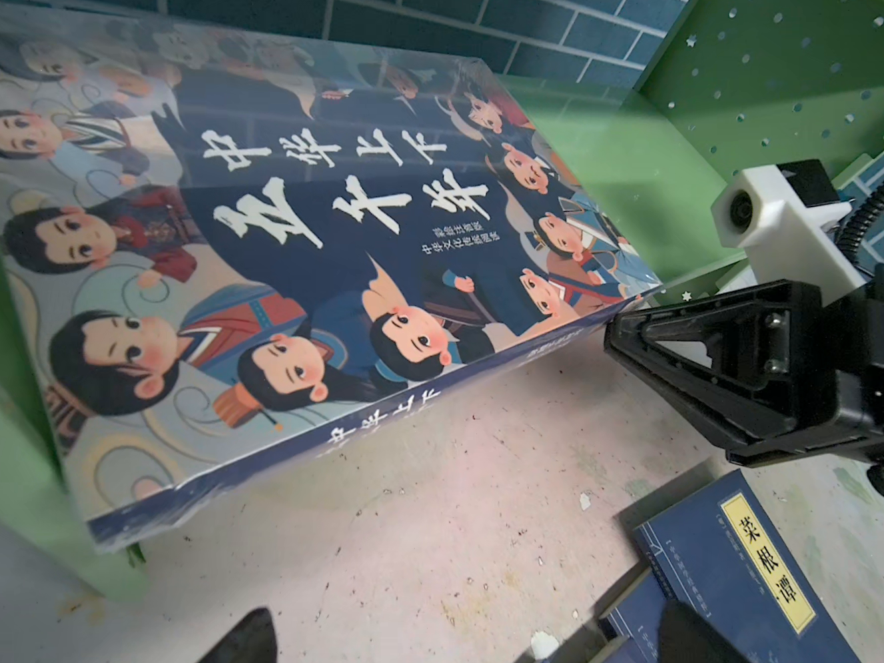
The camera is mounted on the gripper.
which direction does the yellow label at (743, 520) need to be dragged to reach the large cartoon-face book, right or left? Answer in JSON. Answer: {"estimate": "left"}
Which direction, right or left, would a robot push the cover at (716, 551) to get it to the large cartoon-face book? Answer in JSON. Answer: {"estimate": "left"}
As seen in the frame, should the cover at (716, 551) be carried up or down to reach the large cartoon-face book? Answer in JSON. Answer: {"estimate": "up"}
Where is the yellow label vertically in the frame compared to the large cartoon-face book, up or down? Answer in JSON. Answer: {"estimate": "down"}
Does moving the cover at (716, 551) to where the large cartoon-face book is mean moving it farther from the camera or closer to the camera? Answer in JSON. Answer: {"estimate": "closer"}
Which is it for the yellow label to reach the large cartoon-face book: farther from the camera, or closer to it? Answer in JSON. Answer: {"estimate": "closer"}
